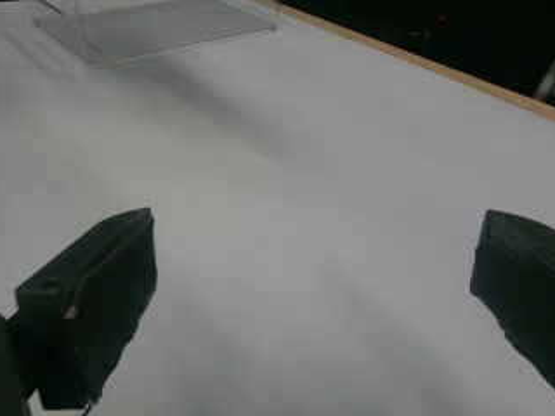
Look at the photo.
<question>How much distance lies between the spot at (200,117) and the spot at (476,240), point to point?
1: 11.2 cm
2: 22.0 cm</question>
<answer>2</answer>
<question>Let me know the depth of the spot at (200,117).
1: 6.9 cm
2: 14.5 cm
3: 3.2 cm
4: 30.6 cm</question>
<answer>4</answer>
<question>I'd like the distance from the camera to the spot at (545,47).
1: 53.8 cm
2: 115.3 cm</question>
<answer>2</answer>
